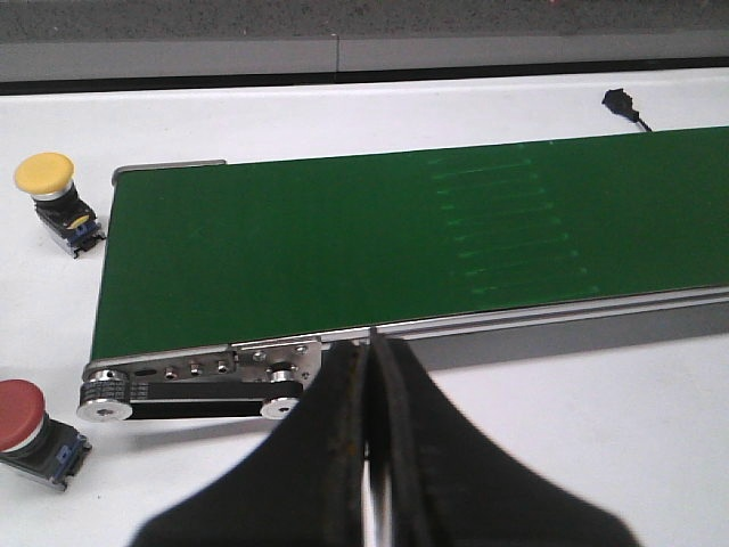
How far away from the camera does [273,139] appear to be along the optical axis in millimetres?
531

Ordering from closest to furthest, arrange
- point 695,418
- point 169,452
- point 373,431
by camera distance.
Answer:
point 373,431 → point 169,452 → point 695,418

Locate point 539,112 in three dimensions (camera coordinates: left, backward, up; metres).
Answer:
(-0.179, -0.577, 0.140)

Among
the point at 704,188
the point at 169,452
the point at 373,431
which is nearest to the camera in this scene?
the point at 373,431

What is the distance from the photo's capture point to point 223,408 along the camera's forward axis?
33.2 cm

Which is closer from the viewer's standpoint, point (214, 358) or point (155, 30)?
point (214, 358)

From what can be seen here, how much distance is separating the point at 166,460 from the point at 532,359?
255mm

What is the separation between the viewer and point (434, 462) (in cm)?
7.0

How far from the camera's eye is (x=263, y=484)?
0.216ft

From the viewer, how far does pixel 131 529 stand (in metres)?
0.325

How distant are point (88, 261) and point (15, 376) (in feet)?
0.323

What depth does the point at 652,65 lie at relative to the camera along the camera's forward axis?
0.633m

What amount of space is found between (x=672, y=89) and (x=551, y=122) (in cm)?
16.0

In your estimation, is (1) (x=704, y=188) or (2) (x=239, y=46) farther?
(2) (x=239, y=46)

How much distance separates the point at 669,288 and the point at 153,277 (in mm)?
327

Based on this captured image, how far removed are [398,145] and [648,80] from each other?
1.006 ft

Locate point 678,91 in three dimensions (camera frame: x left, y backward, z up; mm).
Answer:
(-339, -611, 170)

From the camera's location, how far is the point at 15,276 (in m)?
0.426

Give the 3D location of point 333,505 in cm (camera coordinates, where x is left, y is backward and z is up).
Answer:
(0.4, -6.1, -2.8)

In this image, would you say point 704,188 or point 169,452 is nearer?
point 169,452

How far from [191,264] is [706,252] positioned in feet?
1.121

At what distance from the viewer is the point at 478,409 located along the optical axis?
1.245 feet

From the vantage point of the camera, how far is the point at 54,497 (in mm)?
332
